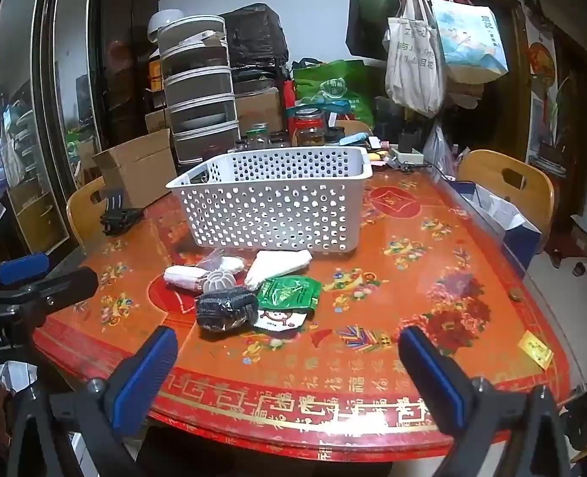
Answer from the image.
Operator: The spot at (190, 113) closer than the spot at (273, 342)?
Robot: no
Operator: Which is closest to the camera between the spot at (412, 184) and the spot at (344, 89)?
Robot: spot at (412, 184)
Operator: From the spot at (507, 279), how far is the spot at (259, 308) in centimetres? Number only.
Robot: 36
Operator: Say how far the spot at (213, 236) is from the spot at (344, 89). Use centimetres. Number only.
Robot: 108
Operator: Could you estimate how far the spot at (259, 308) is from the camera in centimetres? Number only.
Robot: 29
